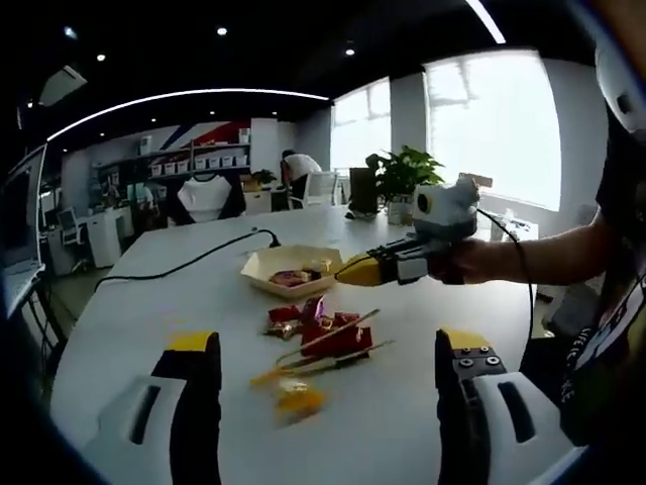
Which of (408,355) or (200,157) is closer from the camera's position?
(408,355)

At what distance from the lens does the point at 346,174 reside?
383.5 cm

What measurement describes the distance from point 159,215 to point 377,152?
428.4cm

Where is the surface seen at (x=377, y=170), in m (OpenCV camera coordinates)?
(0.243, -0.351, 1.013)

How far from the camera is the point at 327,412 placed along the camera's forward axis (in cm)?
14.9

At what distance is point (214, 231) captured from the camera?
74.9 cm

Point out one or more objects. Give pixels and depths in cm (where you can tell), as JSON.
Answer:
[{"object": "black cable", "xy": [182, 267]}, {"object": "snacks", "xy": [315, 331], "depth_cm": 24.3}]

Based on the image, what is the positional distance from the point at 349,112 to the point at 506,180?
2.948 m

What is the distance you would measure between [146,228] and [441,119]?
4995mm

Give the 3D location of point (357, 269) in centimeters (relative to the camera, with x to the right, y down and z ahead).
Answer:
(2.9, 2.9, 21.1)

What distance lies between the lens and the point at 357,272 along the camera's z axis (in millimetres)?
209

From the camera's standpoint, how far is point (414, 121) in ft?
7.697

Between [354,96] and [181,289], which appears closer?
[181,289]

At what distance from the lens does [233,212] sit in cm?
107.3

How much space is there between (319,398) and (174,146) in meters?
5.487

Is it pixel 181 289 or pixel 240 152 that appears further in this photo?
pixel 240 152

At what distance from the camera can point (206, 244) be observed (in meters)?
0.607

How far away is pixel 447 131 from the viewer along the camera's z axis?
2.026 meters
